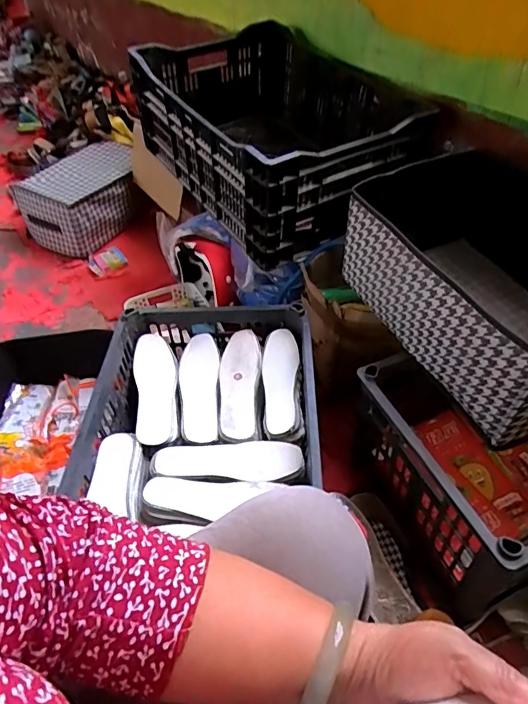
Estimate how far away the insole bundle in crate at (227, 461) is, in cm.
72.8
